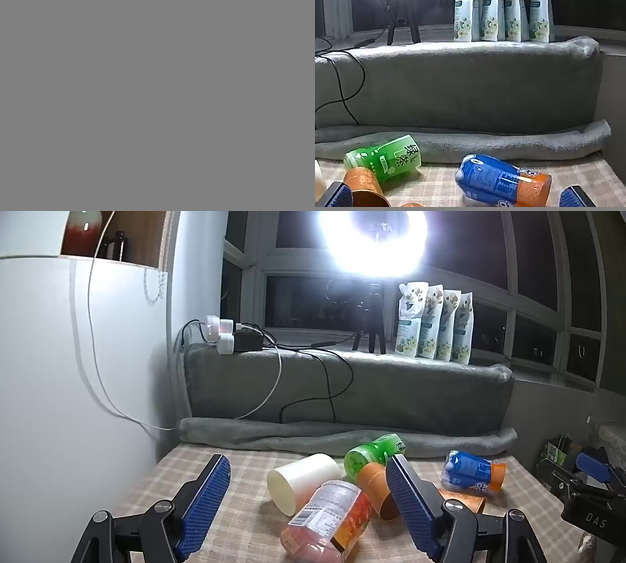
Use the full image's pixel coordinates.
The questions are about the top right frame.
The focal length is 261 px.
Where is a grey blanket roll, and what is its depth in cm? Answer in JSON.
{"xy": [427, 143], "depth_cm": 46.2}
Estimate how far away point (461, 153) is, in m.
0.452
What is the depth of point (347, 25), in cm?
118.7
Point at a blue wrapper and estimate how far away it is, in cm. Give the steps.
Pixel: (505, 187)
Endpoints: (495, 205), (510, 164)
Span in the image = √((510 − 495)² + (205 − 164)²) = 44 px
Actual span ≈ 5.8 cm
Distance from the camera = focal length × actual span / span in the image = 261 × 5.8 / 44 = 34.4 cm
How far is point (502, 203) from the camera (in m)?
0.318
